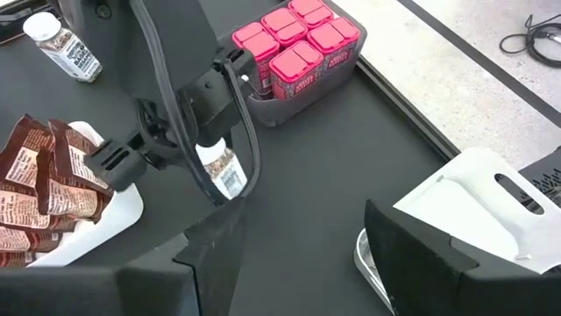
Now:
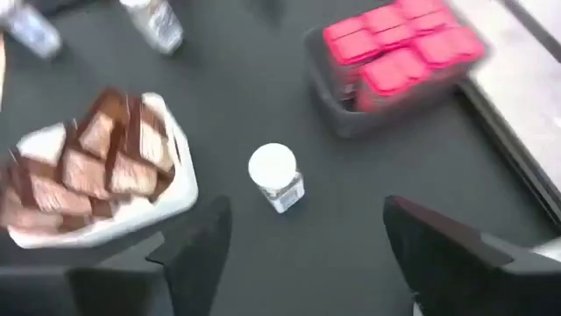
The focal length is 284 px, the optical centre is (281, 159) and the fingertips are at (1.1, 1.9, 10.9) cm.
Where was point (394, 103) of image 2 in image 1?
[303, 87]
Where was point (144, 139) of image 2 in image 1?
[74, 159]
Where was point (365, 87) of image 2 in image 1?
[275, 77]
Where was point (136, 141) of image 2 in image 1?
[66, 162]
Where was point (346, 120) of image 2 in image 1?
[267, 110]
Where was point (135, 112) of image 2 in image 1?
[60, 134]
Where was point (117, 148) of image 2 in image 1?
[47, 173]
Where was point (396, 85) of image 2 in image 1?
[299, 71]
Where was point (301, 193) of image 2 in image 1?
[244, 181]
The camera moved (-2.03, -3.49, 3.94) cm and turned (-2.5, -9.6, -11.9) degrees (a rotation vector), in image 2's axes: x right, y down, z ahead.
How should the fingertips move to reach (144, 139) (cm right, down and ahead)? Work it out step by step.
Same point in image 1: (74, 159)
Lens distortion: small
Without the rotation = (74, 159) rotated by (2.5, 9.6, 11.9) degrees = (144, 113)
Parallax in y = 113 - 139 = -26 px
Pixels from centre = 113 - 159 = -46 px
Depth = (focal length · move down - pixels from centre · move ahead) / parallax = (284 · (-3.49) - (-46) · 3.94) / (-26) = (-991.16 - (-181.24)) / (-26) = -809.92 / (-26) = 31.2 cm
Right of the camera ≈ -15.2 cm
Down from the camera ≈ -2.3 cm
From the fingertips = (right, down, depth) - fingertips = (-15.2, -2.3, 31.2) - (1.1, 1.9, 10.9) = (-16.3, -4.2, 20.3) cm
Would closing now pinch that exact spot? no
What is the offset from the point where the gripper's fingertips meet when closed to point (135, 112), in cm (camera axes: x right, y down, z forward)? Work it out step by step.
Same point in image 1: (60, 134)
Lens distortion: small
Without the rotation = (60, 134) rotated by (2.5, 9.6, 11.9) degrees = (136, 88)
Parallax in y = 88 - 112 = -24 px
Pixels from centre = 88 - 159 = -71 px
Depth = (focal length · move down - pixels from centre · move ahead) / parallax = (284 · (-3.49) - (-71) · 3.94) / (-24) = (-991.16 - (-279.74)) / (-24) = -711.42 / (-24) = 29.6 cm
Right of the camera ≈ -15.4 cm
Down from the camera ≈ -4.9 cm
From the fingertips = (right, down, depth) - fingertips = (-15.4, -4.9, 29.6) - (1.1, 1.9, 10.9) = (-16.5, -6.8, 18.7) cm
Would closing now pinch that exact spot? no
